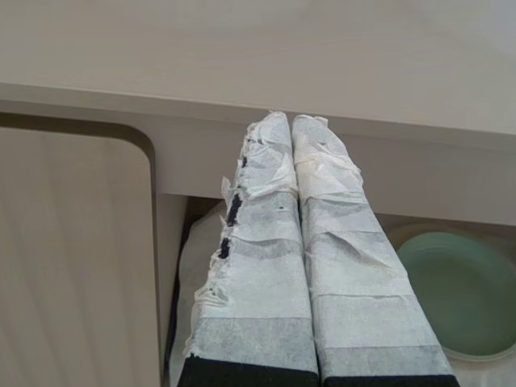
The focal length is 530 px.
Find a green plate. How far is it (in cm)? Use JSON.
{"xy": [466, 282], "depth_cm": 79.1}
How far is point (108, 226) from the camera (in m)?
0.43
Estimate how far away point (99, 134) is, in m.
0.37
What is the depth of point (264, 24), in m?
0.43
